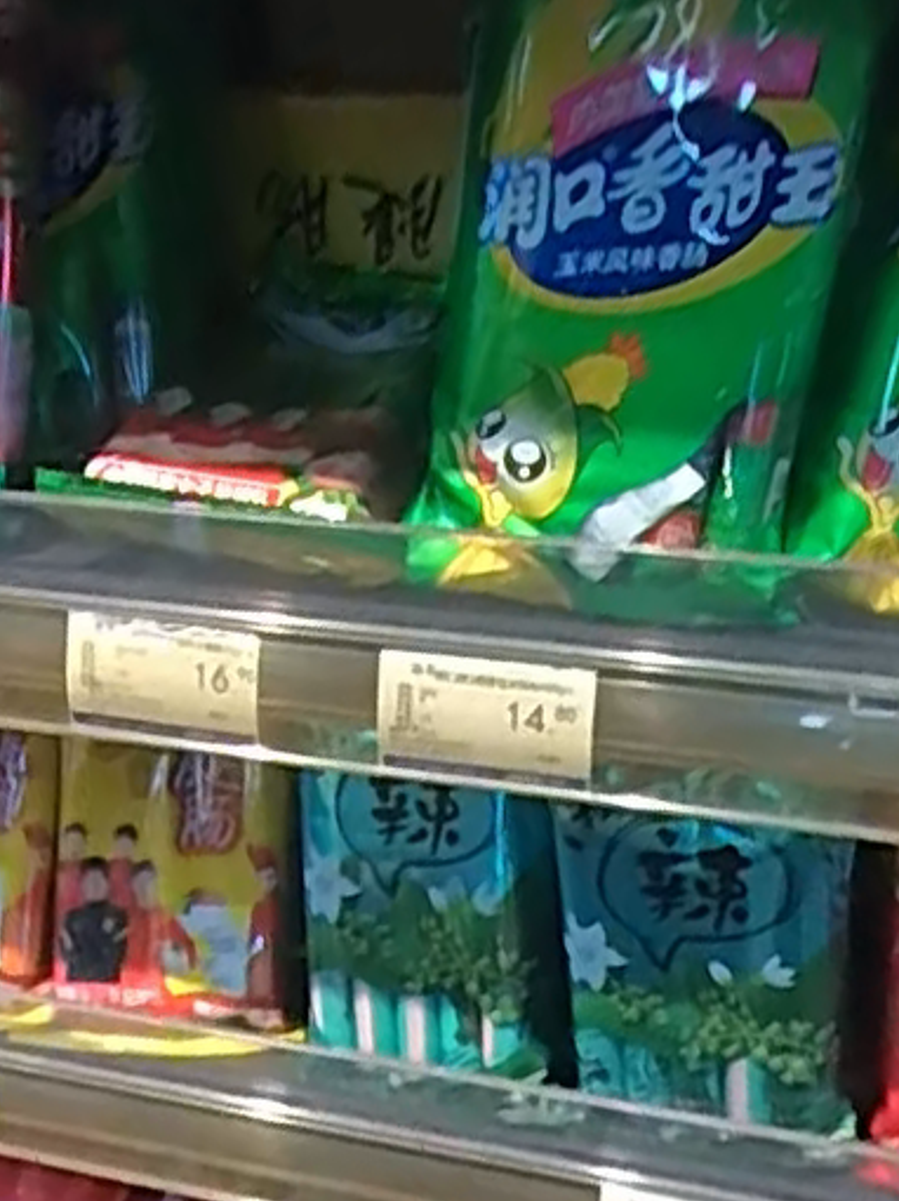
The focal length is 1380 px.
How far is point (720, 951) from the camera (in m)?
0.461
